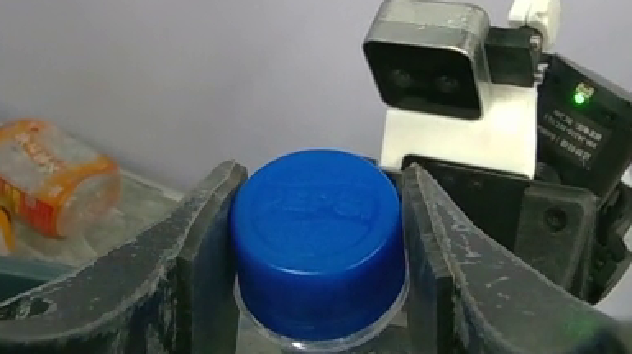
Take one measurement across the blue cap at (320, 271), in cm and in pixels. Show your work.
Physical size ≈ 3.8 cm
Edges: (310, 149), (327, 353)
Apparent size = √((327 - 310)² + (353 - 149)²) = 205 px
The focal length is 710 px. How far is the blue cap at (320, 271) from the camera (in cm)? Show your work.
Depth = focal length × physical size / apparent size = 710 × 3.8 / 205 = 13.2 cm
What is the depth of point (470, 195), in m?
0.25
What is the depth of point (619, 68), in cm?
83.1
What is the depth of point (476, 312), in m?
0.07
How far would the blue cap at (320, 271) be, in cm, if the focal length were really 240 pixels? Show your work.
Depth = focal length × physical size / apparent size = 240 × 3.8 / 205 = 4.4 cm
